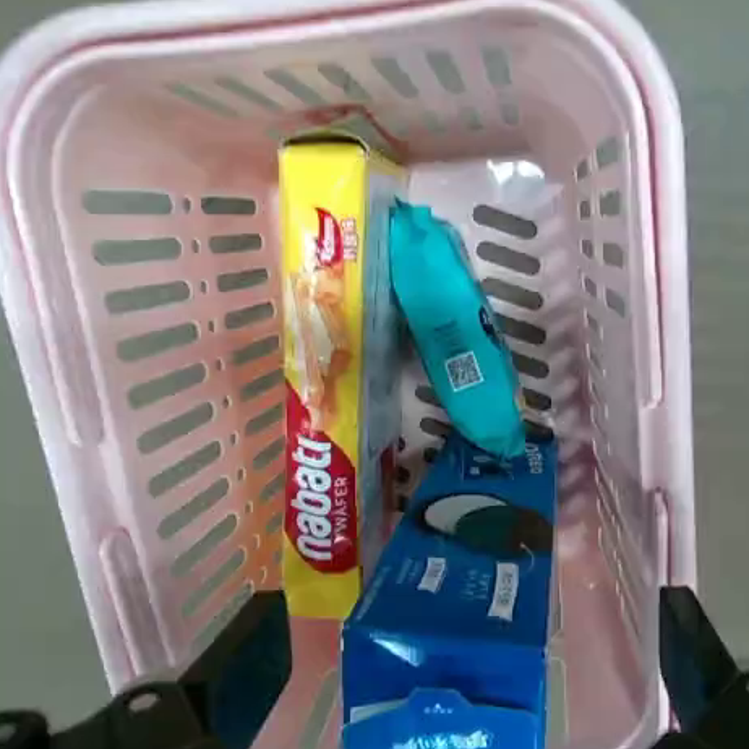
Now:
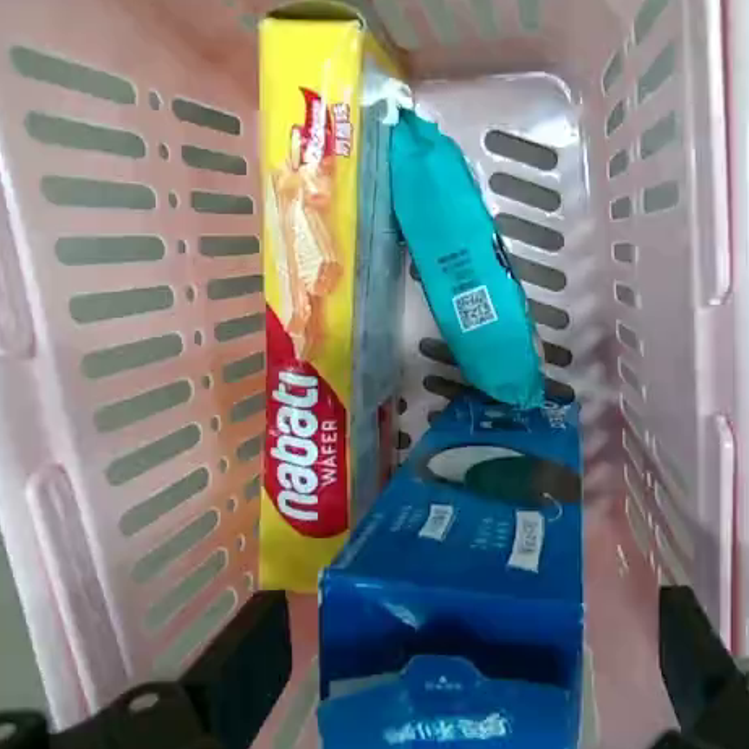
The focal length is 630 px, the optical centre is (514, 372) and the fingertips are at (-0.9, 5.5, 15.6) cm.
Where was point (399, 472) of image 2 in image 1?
[401, 520]
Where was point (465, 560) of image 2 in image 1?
[454, 610]
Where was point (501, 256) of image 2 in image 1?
[487, 325]
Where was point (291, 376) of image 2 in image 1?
[308, 442]
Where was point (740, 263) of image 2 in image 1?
[669, 379]
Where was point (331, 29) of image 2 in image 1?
[340, 159]
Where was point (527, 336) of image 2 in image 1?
[510, 395]
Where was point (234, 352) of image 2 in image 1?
[255, 408]
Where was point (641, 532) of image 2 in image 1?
[609, 561]
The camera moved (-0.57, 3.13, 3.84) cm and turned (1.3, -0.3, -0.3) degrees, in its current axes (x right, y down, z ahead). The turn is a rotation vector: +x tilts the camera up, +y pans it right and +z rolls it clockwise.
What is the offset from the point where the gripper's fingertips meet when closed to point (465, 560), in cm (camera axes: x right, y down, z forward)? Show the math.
Match in image 1: (454, 610)
Lens distortion: small
Corrected for the turn = (454, 610) rotated by (-1.3, 0.3, 0.3) degrees = (456, 626)
Shift in y = 626 - 560 = 66 px
Pixels from centre = 626 - 372 = 254 px
Depth = (focal length × move down - pixels from centre × move ahead) / shift = (630 × 3.13 - 254 × 3.84) / 66 = (1971.9 - 975.36) / 66 = 996.54 / 66 = 15.1 cm
Right of the camera = (x - centre x) × depth / focal length = (465 - 514) × 15.1 / 630 = -1.2 cm
Down from the camera = (y - centre y) × depth / focal length = (560 - 372) × 15.1 / 630 = 4.5 cm
From the fingertips = (right, down, depth) - fingertips = (-1.2, 4.5, 15.1) - (-0.9, 5.5, 15.6) = (-0.3, -1.0, -0.5) cm
Would the fingertips close on that exact spot? yes
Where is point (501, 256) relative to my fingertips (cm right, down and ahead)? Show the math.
Match in image 1: (487, 325)
Lens distortion: small
Corrected for the turn = (487, 325) rotated by (-1.3, 0.3, 0.3) degrees = (491, 339)
Shift in y = 339 - 256 = 83 px
Pixels from centre = 339 - 372 = -33 px
Depth = (focal length × move down - pixels from centre × move ahead) / shift = (630 × 3.13 - (-33) × 3.84) / 83 = (1971.9 - (-126.72)) / 83 = 2098.62 / 83 = 25.3 cm
Right of the camera = (x - centre x) × depth / focal length = (501 - 514) × 25.3 / 630 = -0.5 cm
Down from the camera = (y - centre y) × depth / focal length = (256 - 372) × 25.3 / 630 = -4.7 cm
From the fingertips = (right, down, depth) - fingertips = (-0.5, -4.7, 25.3) - (-0.9, 5.5, 15.6) = (0.4, -10.2, 9.7) cm
Would the fingertips close on that exact spot? no
